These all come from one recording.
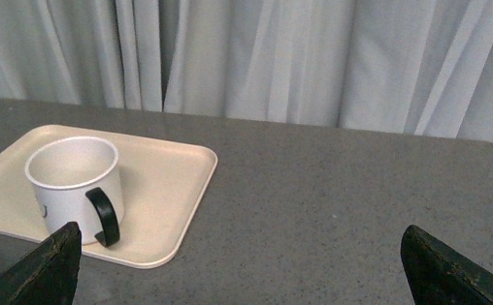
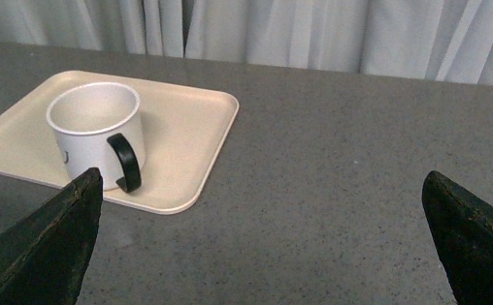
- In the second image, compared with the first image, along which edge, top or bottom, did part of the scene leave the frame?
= top
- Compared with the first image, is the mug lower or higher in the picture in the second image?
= higher
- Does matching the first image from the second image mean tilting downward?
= no
